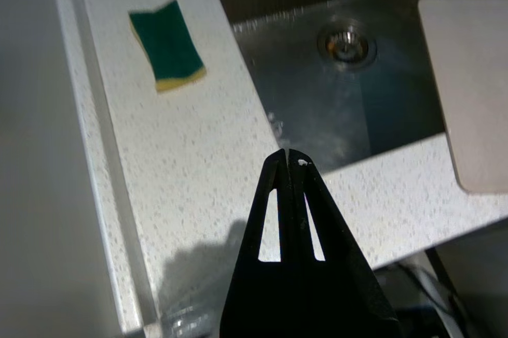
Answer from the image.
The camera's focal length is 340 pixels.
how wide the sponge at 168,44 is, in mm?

about 51 mm

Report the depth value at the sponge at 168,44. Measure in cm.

about 35.9 cm

